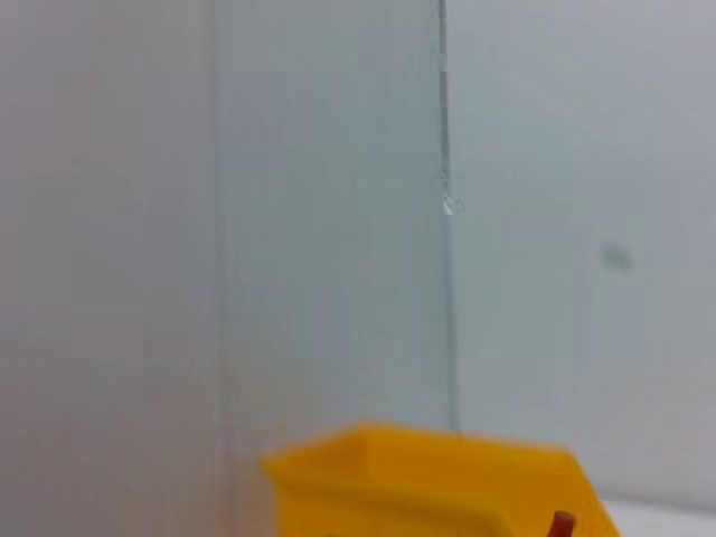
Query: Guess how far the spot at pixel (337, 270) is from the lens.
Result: About 25.7 in from the camera.
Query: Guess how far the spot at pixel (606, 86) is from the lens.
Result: About 29.9 in from the camera.
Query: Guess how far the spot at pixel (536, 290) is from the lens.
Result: About 31.6 in from the camera.
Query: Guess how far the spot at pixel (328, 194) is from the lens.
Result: About 25.4 in from the camera.
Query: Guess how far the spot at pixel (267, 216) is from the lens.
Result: About 22.5 in from the camera.
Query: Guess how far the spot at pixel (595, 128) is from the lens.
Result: About 30.1 in from the camera.
